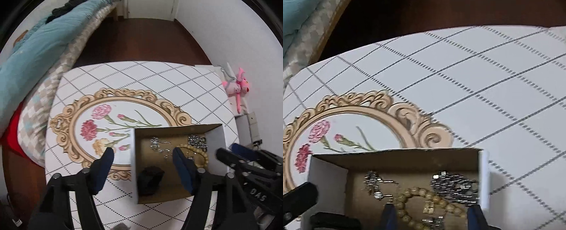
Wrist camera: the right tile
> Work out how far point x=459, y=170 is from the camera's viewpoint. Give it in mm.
Approximately 202 mm.
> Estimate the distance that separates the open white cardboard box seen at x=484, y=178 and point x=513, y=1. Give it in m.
Approximately 1.198 m.
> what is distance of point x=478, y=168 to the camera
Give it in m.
Looks like 0.188 m.
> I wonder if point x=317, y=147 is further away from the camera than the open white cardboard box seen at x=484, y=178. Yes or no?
yes
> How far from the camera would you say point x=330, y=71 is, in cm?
Its depth is about 36.0 cm.
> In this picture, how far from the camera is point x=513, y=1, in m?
Approximately 0.968 m.
